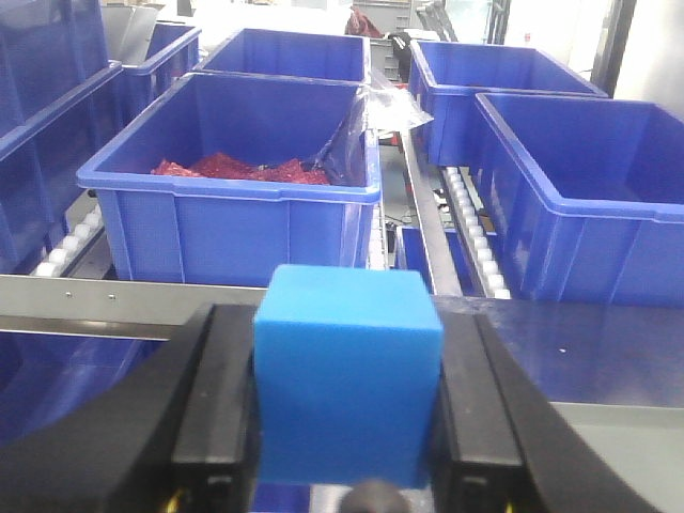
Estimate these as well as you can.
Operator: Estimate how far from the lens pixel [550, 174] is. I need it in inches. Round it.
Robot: 41 inches
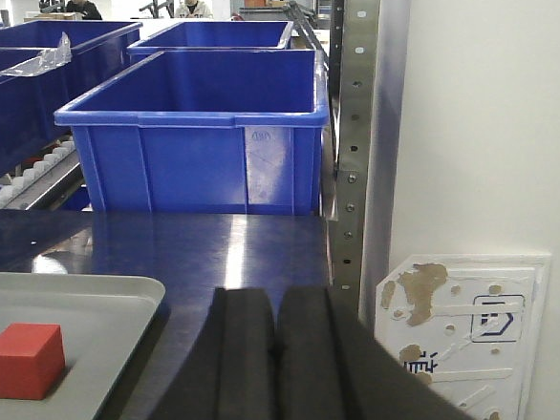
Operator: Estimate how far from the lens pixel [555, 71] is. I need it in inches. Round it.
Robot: 29 inches
